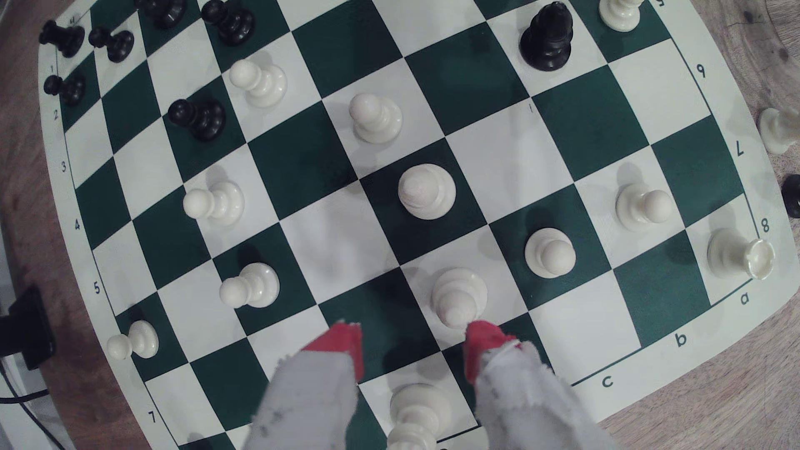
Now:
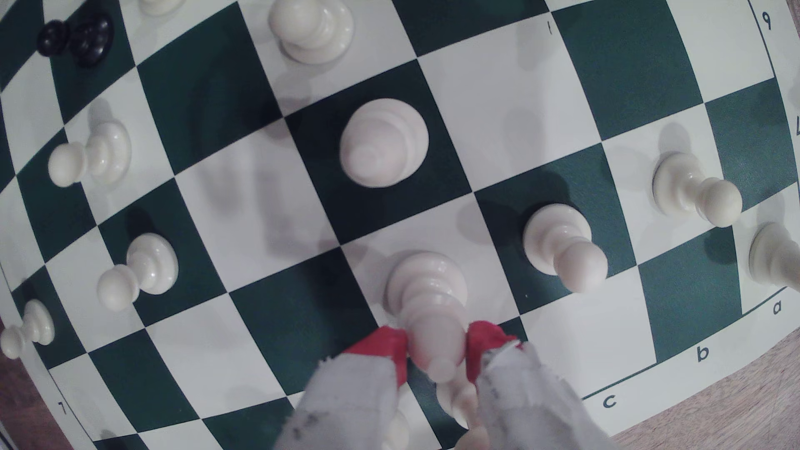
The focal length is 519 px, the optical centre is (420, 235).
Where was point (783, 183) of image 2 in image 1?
[730, 195]
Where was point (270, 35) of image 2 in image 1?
[347, 124]
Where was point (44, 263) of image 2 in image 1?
[156, 290]
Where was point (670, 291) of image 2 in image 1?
[642, 288]
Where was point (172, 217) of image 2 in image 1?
[276, 250]
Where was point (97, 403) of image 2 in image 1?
[191, 409]
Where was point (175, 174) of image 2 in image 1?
[280, 219]
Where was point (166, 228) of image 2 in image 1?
[271, 259]
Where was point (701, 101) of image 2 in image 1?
[648, 144]
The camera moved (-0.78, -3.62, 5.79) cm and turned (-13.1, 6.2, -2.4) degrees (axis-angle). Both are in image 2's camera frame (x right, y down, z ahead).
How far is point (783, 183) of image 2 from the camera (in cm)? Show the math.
Match in image 1: (730, 195)
Lens distortion: too large to triangulate
Depth by eye ≈ 12.7 cm
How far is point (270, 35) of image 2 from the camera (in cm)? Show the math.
Match in image 1: (347, 124)
Lens distortion: too large to triangulate
Depth by eye ≈ 11.8 cm
